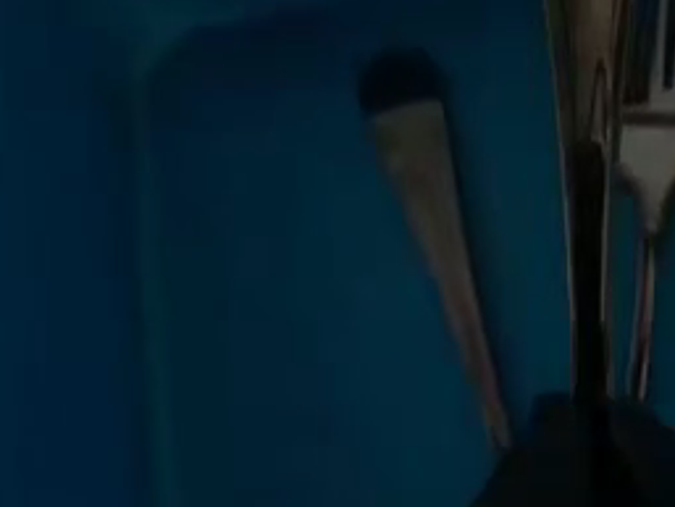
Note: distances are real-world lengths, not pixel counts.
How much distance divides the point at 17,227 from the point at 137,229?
0.035 meters

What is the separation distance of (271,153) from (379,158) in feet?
0.088

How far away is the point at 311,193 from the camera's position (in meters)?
0.206

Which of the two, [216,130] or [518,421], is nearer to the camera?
[518,421]

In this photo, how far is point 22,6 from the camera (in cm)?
20.0

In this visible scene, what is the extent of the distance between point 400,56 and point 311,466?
96mm

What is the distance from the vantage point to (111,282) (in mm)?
208

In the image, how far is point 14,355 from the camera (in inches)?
7.02

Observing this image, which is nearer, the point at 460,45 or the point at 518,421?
the point at 518,421

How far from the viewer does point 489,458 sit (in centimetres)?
17.9

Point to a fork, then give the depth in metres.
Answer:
(665, 106), 0.177 metres

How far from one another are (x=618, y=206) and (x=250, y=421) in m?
0.095

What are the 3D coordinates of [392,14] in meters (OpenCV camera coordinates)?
(0.014, -0.057, 0.208)

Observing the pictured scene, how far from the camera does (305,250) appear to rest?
20.3cm

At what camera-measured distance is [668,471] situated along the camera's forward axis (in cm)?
7.7

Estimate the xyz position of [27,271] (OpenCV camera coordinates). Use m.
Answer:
(-0.059, 0.004, 0.187)

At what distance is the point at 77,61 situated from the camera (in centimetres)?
21.5
